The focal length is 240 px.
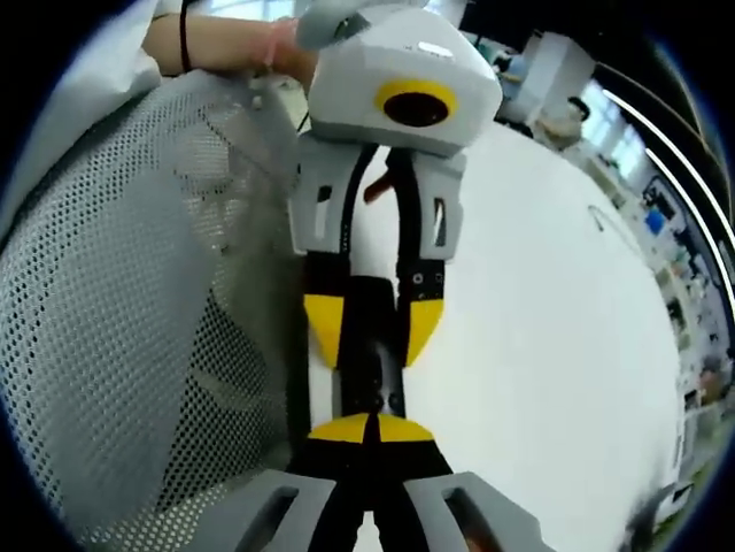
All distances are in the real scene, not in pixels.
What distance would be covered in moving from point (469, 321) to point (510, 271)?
87mm

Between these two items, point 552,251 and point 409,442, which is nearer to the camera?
point 409,442

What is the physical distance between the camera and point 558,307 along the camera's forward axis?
210 mm

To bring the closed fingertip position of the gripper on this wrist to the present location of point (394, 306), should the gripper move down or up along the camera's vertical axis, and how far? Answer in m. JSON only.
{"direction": "up", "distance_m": 0.048}

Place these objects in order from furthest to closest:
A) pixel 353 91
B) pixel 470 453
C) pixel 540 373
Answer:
1. pixel 540 373
2. pixel 470 453
3. pixel 353 91

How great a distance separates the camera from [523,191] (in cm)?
32.6

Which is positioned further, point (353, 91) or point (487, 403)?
point (487, 403)

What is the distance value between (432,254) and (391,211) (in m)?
0.12

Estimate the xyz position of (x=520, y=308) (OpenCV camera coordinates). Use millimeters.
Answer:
(144, 13, 199)

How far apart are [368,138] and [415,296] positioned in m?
0.08

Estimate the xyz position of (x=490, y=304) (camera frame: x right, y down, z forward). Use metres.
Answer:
(0.107, 0.008, 0.195)

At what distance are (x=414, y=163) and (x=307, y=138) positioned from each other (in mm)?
54

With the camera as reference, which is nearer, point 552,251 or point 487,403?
point 487,403

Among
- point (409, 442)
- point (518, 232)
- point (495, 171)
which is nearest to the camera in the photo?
point (409, 442)

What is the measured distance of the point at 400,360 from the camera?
0.14 metres

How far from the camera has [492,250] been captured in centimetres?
22.9

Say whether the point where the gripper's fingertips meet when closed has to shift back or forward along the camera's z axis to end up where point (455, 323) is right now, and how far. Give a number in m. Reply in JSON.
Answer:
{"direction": "forward", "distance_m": 0.052}

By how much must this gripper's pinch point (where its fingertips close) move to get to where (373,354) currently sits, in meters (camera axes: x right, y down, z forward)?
(-0.009, -0.020, 0.013)

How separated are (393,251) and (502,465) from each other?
0.644ft

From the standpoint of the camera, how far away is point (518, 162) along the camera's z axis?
0.40 m

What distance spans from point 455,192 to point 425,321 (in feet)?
0.24

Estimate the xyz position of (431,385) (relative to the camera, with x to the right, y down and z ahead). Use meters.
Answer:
(0.042, 0.061, 0.153)

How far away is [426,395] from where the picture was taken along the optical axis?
0.15 metres

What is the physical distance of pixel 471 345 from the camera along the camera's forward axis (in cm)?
17.3

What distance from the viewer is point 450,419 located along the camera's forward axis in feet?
0.47

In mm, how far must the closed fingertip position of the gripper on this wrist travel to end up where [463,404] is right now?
62

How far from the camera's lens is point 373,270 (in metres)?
0.19
